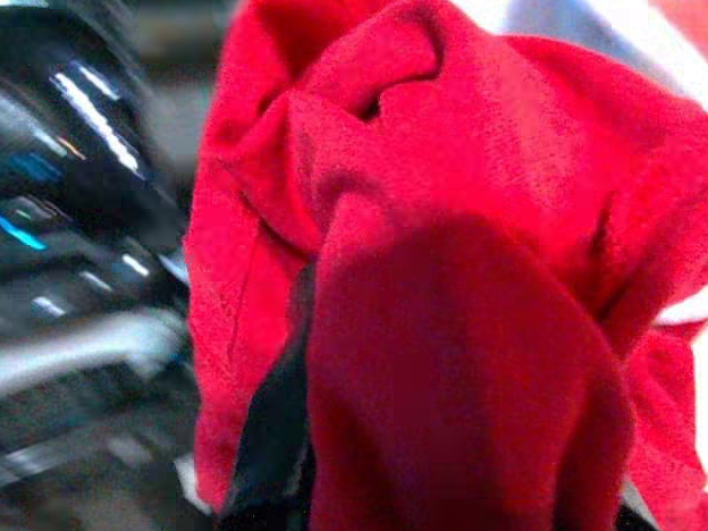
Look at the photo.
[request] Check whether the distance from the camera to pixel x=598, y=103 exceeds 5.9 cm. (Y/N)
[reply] Y
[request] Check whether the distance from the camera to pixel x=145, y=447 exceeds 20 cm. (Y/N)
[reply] Y
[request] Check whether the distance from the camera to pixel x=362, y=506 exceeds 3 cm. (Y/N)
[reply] Y
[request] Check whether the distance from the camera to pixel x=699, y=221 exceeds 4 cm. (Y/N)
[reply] Y
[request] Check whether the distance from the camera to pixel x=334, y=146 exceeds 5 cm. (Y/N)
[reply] Y
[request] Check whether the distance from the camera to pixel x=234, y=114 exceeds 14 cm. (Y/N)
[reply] N
